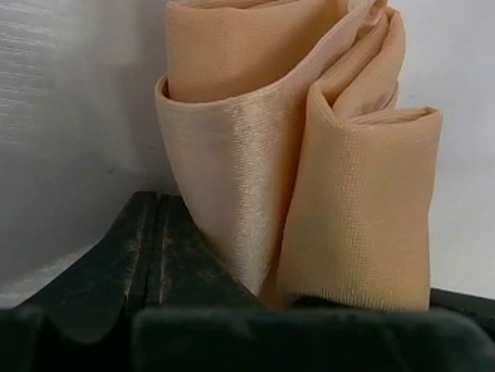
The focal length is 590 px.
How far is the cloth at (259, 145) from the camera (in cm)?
11.8
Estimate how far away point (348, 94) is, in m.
0.115
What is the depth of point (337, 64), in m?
0.120
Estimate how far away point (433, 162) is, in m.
0.112
